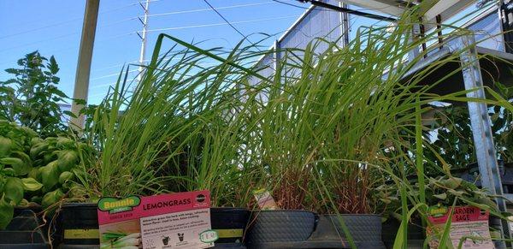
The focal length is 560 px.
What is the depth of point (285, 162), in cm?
113.1
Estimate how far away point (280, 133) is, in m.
1.147
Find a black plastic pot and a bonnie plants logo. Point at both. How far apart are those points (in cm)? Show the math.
Black plastic pot: pixel (229, 223), depth ≈ 103.2 cm
Bonnie plants logo: pixel (118, 204), depth ≈ 95.2 cm
Offset across the image ≈ 19.1 cm
Depth offset = 103.2 - 95.2 = 8.0 cm
Distance = √(offset across the image² + depth offset²) = √(19.1² + 8.0²) = 20.7 cm
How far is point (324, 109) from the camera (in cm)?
113.5
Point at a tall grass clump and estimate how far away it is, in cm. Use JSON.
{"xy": [169, 126], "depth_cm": 114.3}
